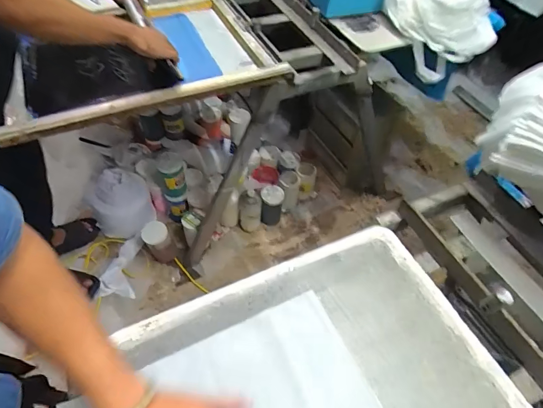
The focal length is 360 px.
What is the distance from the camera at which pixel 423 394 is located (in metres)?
0.492

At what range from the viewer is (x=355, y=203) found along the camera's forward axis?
1616 millimetres

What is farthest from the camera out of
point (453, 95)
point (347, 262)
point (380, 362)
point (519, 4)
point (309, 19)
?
point (453, 95)

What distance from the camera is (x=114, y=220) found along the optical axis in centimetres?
144.6

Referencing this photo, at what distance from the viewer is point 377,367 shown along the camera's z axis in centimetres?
51.1

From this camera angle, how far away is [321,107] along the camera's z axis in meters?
1.553

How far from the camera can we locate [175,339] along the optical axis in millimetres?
530

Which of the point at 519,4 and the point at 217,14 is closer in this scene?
the point at 217,14

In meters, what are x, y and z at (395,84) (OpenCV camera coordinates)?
(0.647, -0.623, 1.874)

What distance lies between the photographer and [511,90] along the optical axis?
0.668 metres

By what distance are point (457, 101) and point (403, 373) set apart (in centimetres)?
174.1

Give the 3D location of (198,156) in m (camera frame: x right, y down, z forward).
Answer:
(-0.321, -0.207, 1.570)

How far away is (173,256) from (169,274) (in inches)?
2.90

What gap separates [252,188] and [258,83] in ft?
2.243

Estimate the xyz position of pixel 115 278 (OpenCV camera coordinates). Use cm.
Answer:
(-58.7, 27.9, 135.1)

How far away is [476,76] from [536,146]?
65.33 inches

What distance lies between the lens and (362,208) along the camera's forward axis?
1576mm

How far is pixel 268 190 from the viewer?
145.0 centimetres

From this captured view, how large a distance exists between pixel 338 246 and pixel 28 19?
0.660 m

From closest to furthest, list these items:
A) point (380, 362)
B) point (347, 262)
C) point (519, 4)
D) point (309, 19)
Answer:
point (380, 362) < point (347, 262) < point (309, 19) < point (519, 4)

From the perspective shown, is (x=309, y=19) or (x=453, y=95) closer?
(x=309, y=19)

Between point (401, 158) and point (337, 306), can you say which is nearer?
point (337, 306)

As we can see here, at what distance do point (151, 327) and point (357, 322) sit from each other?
31.1 cm
